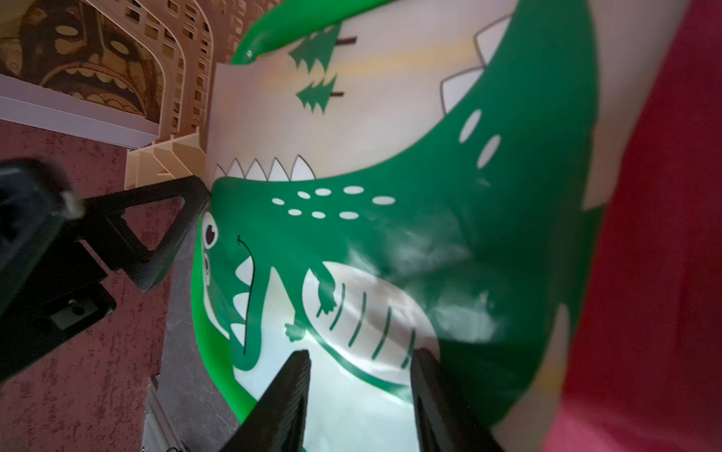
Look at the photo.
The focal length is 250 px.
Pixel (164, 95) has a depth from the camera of 0.38 m.
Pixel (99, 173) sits 0.50 m from the camera.
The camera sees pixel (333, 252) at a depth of 0.12 m.
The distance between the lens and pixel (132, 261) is 0.17 m.
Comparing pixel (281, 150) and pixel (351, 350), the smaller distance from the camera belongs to pixel (351, 350).
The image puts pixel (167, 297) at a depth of 0.61 m.
